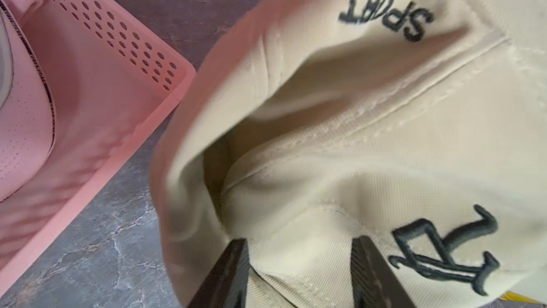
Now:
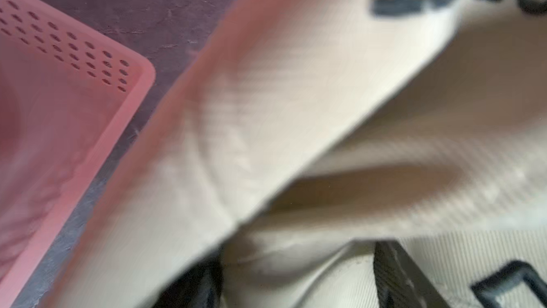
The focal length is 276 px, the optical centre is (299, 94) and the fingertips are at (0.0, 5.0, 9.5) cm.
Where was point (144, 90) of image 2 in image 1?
[184, 91]
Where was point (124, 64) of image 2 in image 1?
[172, 67]
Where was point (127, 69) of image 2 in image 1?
[174, 71]
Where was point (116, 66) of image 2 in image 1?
[166, 67]
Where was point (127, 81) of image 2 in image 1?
[172, 81]
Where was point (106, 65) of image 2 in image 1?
[158, 64]
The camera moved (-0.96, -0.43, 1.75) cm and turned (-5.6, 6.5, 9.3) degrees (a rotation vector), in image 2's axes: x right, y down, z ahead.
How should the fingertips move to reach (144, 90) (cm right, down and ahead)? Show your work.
In image 1: (184, 91)
Lens distortion: small
With the camera's turn undone = (184, 91) rotated by (5.6, -6.5, -9.3) degrees = (144, 86)
Parallax in y = 86 - 90 = -4 px, too small to triangulate
Depth ≈ 23.5 cm
Right of the camera = (x - centre x) · depth / focal length = (144 - 299) · 23.5 / 276 = -13.2 cm
Down from the camera = (y - centre y) · depth / focal length = (90 - 94) · 23.5 / 276 = -0.3 cm
Offset = (right, down, depth) - fingertips = (-13.2, -0.3, 23.5) - (0.0, 5.0, 9.5) = (-13.2, -5.3, 14.0) cm
Between the fingers? no
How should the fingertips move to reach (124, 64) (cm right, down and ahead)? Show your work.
In image 1: (172, 67)
Lens distortion: small
With the camera's turn undone = (172, 67) rotated by (5.6, -6.5, -9.3) degrees = (125, 62)
Parallax in y = 62 - 64 = -2 px, too small to triangulate
Depth ≈ 24.8 cm
Right of the camera ≈ -15.7 cm
Down from the camera ≈ -2.4 cm
Offset = (right, down, depth) - fingertips = (-15.7, -2.4, 24.8) - (0.0, 5.0, 9.5) = (-15.7, -7.4, 15.3) cm
Between the fingers? no
